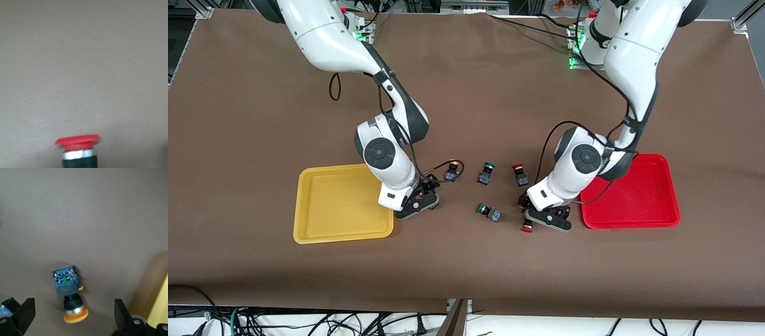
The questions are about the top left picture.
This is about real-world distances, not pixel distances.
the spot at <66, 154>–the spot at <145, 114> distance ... 3.5 in
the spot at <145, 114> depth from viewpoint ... 8.9 in
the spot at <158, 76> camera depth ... 9.4 in
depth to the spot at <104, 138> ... 8.6 in
